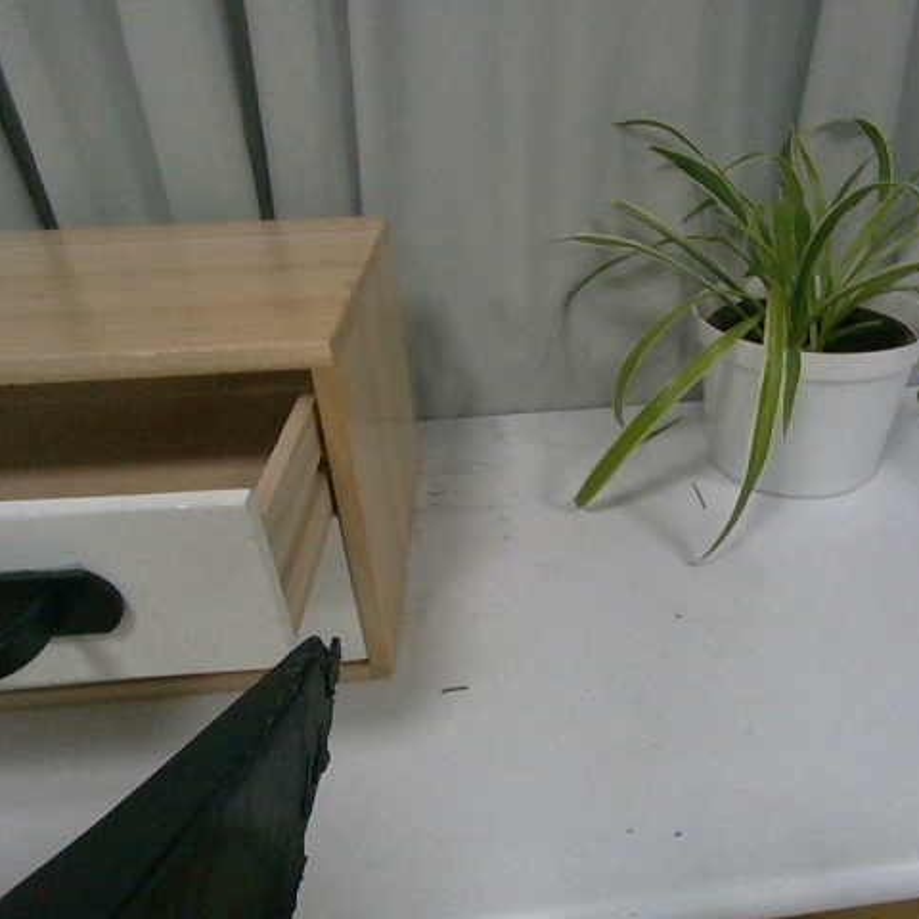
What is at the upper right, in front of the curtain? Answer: It is a leafy green plant in a white pot.
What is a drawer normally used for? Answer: It is used for storing things.
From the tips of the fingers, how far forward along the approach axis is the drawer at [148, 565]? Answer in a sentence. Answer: In the pointing direction, the distance still to close between the jaws and the drawer at [148, 565] is 13.9 cm.
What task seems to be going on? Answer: The gripper seems to be opening or closing a drawer.
